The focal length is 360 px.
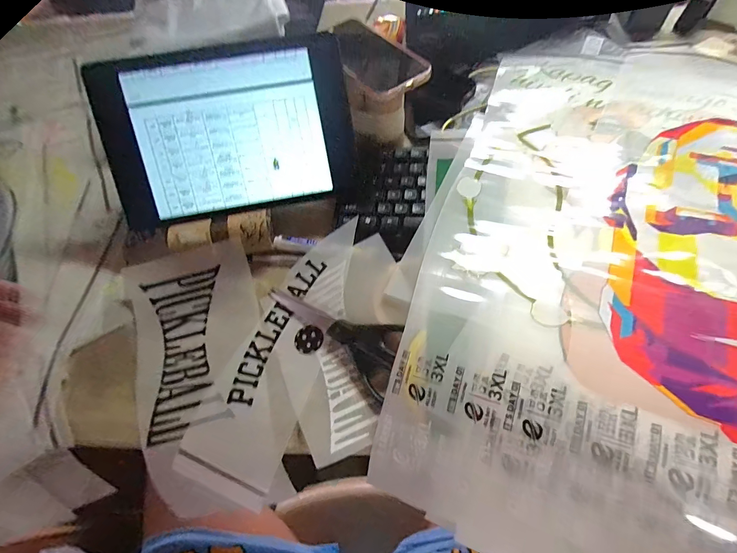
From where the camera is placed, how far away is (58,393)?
0.34 m

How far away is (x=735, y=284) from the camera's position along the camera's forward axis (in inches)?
11.64

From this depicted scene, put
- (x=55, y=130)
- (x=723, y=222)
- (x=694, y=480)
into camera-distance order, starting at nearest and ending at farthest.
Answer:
(x=694, y=480) → (x=723, y=222) → (x=55, y=130)

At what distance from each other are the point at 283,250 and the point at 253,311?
0.08 meters

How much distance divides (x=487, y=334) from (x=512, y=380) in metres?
0.04

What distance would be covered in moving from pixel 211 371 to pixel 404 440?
19.3 cm

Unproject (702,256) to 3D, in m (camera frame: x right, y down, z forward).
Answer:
(0.290, -0.018, 0.315)

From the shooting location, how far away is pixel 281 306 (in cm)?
38.0

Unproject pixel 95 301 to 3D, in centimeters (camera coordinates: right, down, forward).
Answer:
(-29.2, 2.7, 39.0)

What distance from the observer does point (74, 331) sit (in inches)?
14.60

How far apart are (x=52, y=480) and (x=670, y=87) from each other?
3.092ft

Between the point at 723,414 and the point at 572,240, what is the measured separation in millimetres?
170

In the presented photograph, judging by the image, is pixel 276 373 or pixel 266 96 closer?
pixel 276 373

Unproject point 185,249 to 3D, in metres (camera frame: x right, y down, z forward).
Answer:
(-0.189, -0.028, 0.377)

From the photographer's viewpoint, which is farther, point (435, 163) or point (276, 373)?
point (435, 163)

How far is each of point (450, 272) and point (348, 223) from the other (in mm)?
125

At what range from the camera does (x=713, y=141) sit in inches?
15.43

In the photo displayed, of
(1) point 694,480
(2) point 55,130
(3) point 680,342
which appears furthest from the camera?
(2) point 55,130

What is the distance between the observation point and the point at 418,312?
326mm

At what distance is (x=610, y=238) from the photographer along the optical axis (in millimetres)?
342

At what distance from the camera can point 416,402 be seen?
296 mm

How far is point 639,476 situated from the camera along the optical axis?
0.812 ft

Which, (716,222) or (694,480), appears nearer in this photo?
(694,480)
